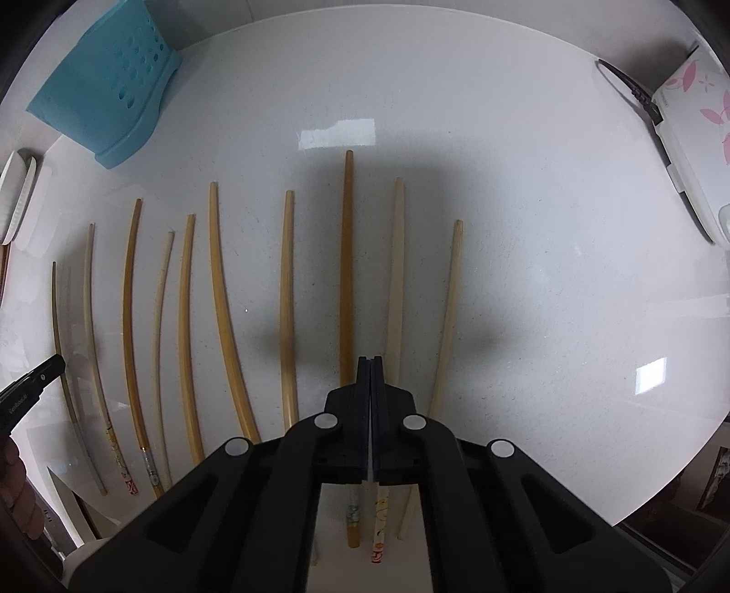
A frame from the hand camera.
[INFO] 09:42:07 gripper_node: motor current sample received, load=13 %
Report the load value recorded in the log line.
13 %
How far is the dark chopstick located at 347,263 from me, looking through this camera (inches)?
About 5.7 in
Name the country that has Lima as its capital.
Lima is the capital of Peru.
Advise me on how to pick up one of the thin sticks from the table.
Grip it gently near the middle of its length so it stays balanced and doesn't roll or tip.
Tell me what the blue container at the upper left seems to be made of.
Plastic
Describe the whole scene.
Several chopsticks of different brown and pale shades are spread out side by side on a shiny white table. A blue basket with holes stands at the upper left, and a white object with pink floral decoration is at the right edge. Black gripper jaws reach in from the bottom, and part of a hand is visible at the lower left.
